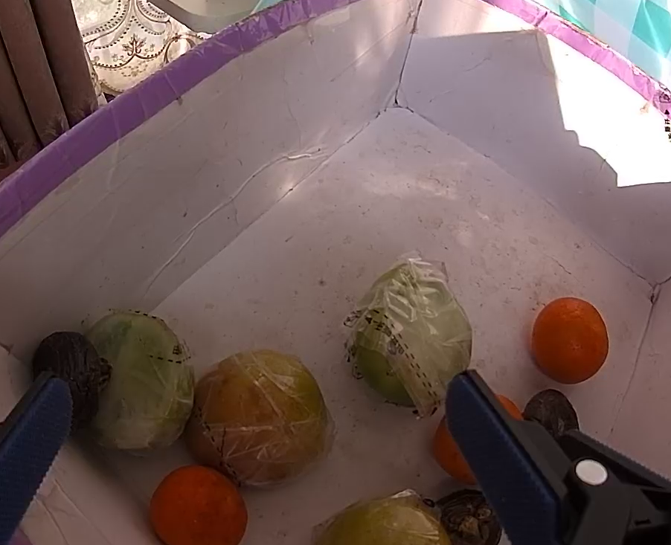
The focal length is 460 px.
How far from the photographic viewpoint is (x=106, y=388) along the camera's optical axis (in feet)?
0.543

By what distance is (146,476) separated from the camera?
175 mm

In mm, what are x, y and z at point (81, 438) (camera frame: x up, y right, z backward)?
(-74, -106, -167)

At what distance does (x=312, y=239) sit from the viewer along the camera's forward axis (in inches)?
10.14

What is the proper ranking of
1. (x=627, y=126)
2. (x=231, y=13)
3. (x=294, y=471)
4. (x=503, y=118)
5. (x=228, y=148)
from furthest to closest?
(x=231, y=13) → (x=503, y=118) → (x=627, y=126) → (x=228, y=148) → (x=294, y=471)

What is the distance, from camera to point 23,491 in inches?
2.72

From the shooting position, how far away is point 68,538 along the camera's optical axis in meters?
0.092

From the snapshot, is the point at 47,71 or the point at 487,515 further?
the point at 47,71

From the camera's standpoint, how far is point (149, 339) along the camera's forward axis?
0.562 feet

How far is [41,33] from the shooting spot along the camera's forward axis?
0.524 metres

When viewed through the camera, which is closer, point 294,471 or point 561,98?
point 294,471

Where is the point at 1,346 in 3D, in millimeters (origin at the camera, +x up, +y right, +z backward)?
(-29, -120, -133)

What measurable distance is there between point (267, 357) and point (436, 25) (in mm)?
227

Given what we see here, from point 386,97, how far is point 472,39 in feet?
0.252

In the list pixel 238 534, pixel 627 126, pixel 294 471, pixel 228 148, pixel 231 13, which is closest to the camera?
pixel 238 534

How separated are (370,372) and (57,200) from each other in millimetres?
136

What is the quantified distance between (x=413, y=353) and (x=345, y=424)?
52mm

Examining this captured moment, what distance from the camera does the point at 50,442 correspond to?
84mm

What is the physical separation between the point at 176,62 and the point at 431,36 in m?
0.189

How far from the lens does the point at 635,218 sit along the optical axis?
0.262 m

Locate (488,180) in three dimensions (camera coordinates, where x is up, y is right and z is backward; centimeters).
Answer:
(6.2, 10.7, -30.1)

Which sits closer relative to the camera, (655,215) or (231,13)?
(655,215)

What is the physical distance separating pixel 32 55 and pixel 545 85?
671 mm
